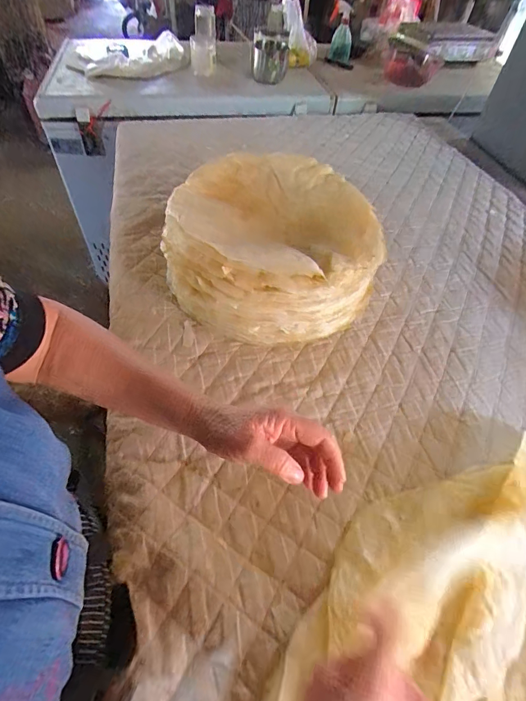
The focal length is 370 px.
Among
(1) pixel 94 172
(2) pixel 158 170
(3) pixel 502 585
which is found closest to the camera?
(3) pixel 502 585

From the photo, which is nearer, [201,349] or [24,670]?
[24,670]

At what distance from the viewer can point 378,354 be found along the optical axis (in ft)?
2.04

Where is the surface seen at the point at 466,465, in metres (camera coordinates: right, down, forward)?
(0.281, 0.160, 0.511)

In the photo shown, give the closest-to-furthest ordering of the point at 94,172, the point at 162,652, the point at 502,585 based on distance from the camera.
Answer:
1. the point at 162,652
2. the point at 502,585
3. the point at 94,172

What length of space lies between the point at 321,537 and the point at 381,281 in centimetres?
48.2

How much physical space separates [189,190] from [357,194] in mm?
292

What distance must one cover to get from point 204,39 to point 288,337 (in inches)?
42.83

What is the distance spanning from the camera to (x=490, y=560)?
41.3 centimetres

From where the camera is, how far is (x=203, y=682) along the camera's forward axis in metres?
0.36

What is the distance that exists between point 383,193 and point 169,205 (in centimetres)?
67.6

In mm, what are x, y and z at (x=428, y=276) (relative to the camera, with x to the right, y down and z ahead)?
(340, -152, 759)

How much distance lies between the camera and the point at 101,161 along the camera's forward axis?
1183mm

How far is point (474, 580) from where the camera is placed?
0.40 metres

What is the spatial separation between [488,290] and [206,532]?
0.71 meters

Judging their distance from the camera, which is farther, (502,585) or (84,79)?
(84,79)

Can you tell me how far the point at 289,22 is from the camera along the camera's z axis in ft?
3.98

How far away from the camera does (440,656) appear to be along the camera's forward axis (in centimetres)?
36.9

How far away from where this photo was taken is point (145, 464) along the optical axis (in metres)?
0.47

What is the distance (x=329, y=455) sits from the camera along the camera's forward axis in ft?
1.04

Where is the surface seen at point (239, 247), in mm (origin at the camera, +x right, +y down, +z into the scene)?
(-35, -154, 554)

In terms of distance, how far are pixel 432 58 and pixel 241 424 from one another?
158.4 cm

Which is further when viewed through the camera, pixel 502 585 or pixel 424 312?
pixel 424 312
